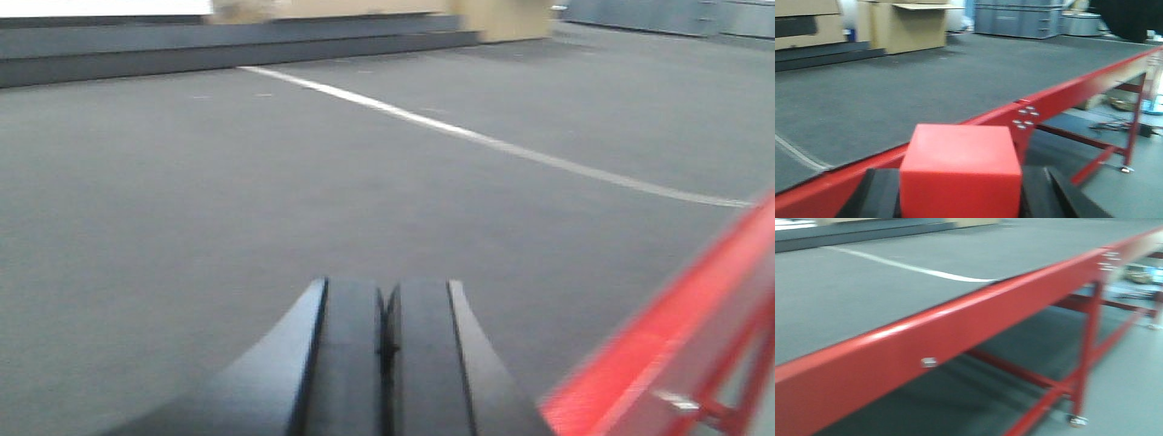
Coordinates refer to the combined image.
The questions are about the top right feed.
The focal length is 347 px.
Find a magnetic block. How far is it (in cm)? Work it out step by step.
Pixel: (960, 195)
Edge pixels: (899, 198), (1019, 202)
Apparent span = √((1019 − 899)² + (202 − 198)²) = 120 px
Physical span ≈ 3.4 cm
Depth = focal length × physical span / apparent span = 347 × 3.4 / 120 = 9.8 cm
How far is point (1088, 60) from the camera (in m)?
1.589
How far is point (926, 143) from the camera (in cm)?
11.1
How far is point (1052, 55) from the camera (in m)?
1.737
